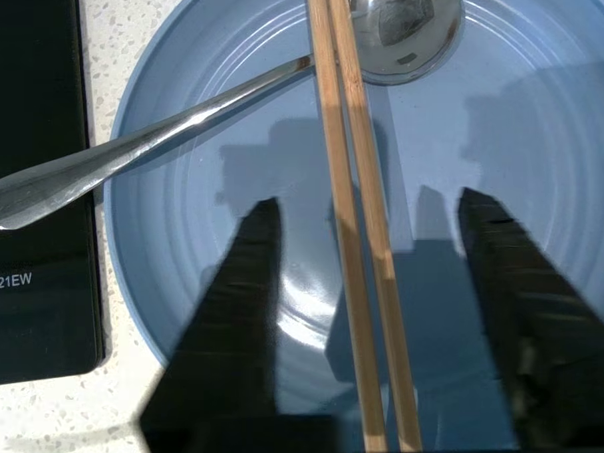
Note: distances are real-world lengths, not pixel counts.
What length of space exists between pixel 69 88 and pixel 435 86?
0.165 metres

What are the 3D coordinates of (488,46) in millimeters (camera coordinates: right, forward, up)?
(75, 169, 72)

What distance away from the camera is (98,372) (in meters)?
0.194

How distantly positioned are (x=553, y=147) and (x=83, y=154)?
0.604 ft

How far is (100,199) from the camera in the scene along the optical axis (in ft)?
0.650

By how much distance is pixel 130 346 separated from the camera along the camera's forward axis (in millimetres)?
192

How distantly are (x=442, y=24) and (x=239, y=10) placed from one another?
0.272ft

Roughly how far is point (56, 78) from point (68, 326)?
4.47 inches

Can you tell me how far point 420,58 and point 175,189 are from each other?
11.2 cm

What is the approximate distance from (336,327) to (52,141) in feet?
0.501

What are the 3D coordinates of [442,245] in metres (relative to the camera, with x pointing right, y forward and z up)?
(0.055, 0.167, -0.008)

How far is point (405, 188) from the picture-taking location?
172mm

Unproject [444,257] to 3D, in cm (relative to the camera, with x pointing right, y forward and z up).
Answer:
(5.6, 16.7, -1.2)

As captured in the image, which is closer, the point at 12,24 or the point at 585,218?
the point at 585,218

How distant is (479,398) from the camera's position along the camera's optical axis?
15.3 centimetres

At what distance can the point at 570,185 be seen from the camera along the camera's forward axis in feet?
0.514

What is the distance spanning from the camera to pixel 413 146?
6.81 inches

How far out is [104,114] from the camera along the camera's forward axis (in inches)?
8.10

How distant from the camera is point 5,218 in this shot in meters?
0.185
